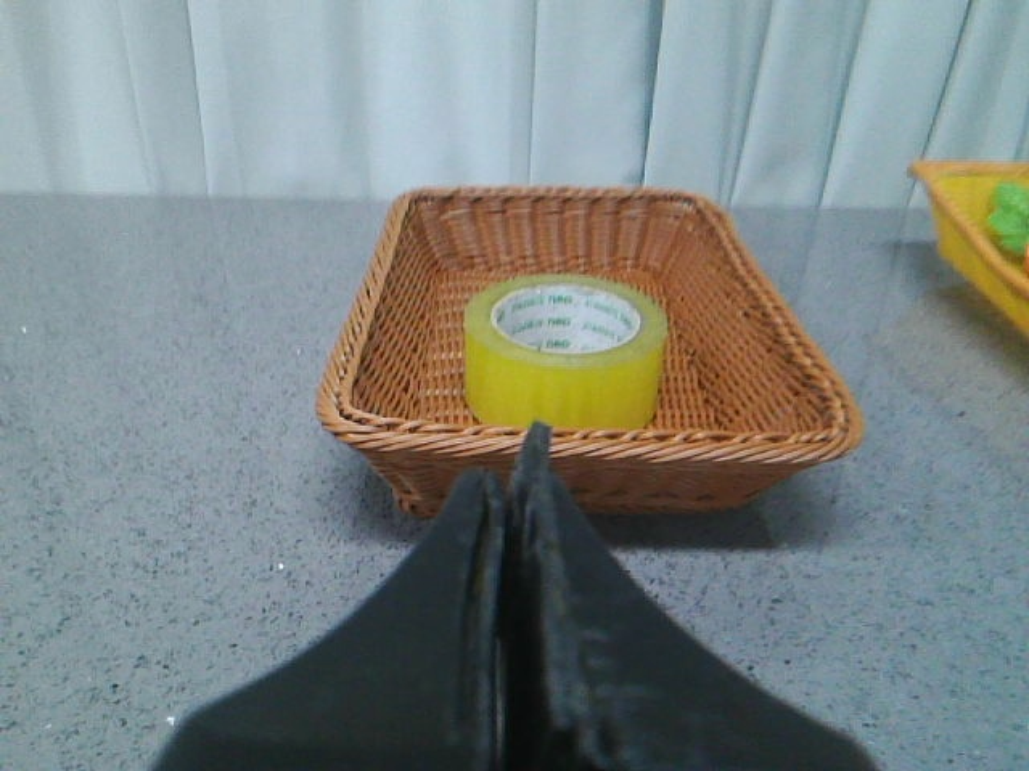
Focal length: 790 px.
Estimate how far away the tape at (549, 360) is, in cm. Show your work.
Actual span ≈ 10.2 cm
Opposite edges: (465, 351), (663, 351)
Span in pixels = 663 − 465 = 198 px
Distance from the camera = focal length × actual span ÷ span in pixels = 790 × 10.2 ÷ 198 = 40.7 cm
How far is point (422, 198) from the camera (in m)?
0.600
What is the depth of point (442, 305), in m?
0.564
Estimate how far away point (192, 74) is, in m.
0.719
